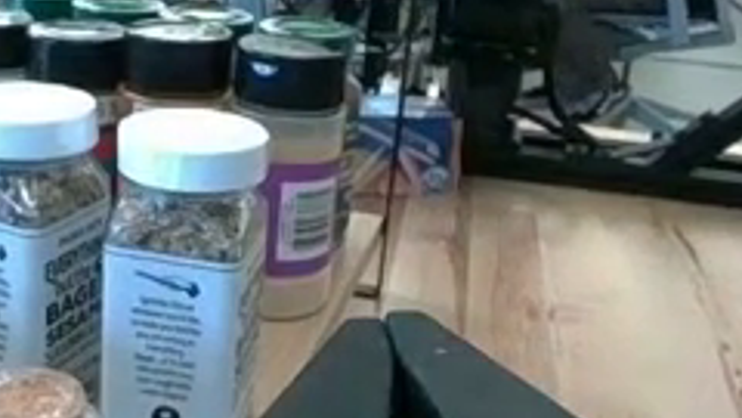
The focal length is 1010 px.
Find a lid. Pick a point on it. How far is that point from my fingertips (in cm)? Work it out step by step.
Where the fingertips would meet: at (390, 359), depth ≈ 11.0 cm
Lid: at (190, 150), depth ≈ 28.3 cm
Forward = object depth - fingertip depth = 28.3 - 11.0 = 17.3 cm
Right of the fingertips ≈ -4.0 cm
Down from the fingertips ≈ -2.9 cm
Distance = √(forward² + right² + down²) = √(17.3² + (-4.0)² + (-2.9)²) = 18.0 cm
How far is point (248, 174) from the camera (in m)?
0.291
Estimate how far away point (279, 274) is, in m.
0.409
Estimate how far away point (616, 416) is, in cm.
45.3
